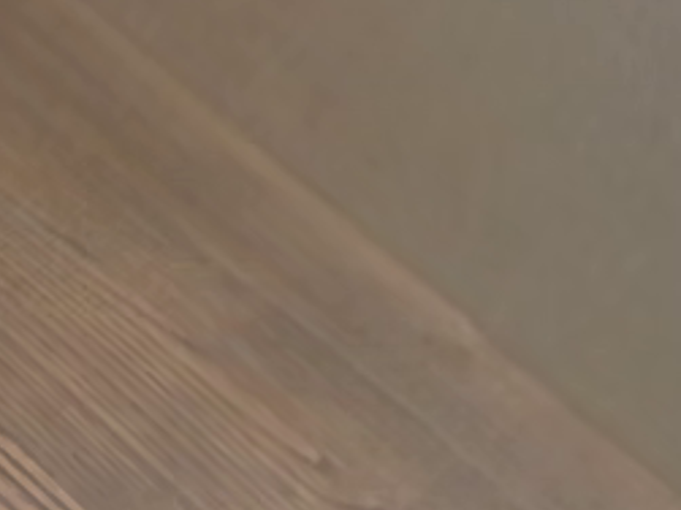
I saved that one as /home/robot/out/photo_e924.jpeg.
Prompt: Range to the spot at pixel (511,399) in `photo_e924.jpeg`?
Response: 574 millimetres

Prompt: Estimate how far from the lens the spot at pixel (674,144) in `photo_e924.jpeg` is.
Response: 571 millimetres

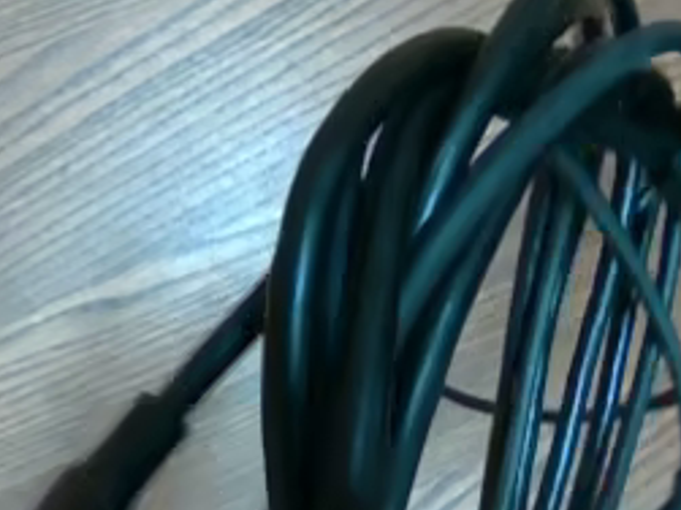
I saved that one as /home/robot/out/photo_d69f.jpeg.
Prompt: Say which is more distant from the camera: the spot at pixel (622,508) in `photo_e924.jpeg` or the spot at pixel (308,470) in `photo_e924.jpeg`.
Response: The spot at pixel (622,508) in `photo_e924.jpeg`

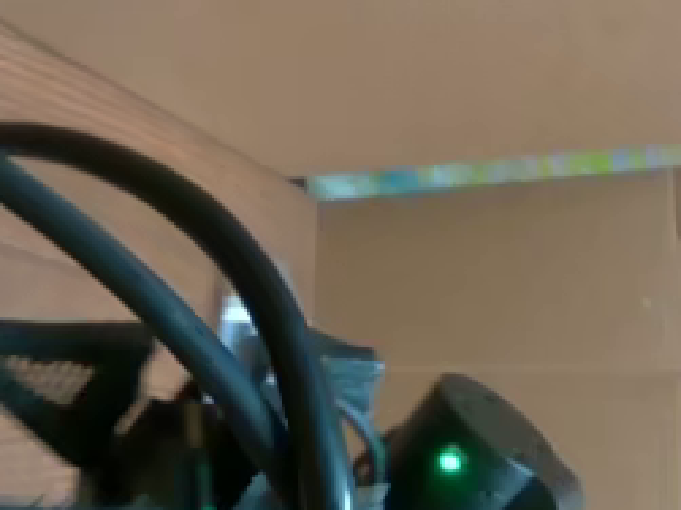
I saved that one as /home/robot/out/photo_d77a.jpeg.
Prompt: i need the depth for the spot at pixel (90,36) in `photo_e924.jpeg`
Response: 648 millimetres

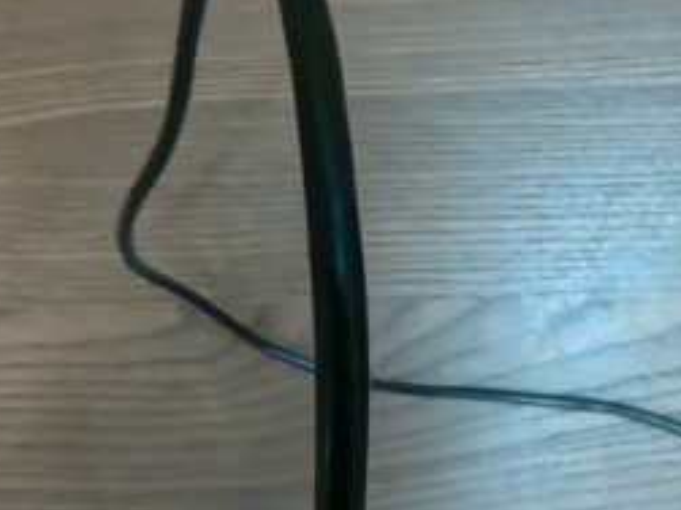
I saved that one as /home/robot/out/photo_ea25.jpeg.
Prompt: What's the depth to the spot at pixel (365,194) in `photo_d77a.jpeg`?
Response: 1103 millimetres

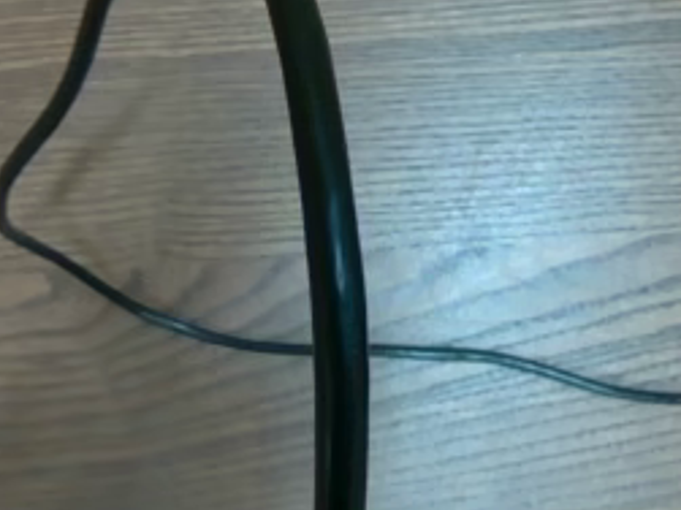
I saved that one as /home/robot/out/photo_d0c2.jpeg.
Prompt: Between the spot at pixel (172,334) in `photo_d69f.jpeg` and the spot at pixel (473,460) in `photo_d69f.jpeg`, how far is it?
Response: 169 millimetres

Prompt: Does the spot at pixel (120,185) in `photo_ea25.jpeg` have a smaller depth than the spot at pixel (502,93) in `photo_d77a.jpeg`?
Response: Yes

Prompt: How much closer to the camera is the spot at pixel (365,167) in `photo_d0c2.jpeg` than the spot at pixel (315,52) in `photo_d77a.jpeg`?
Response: 335 millimetres

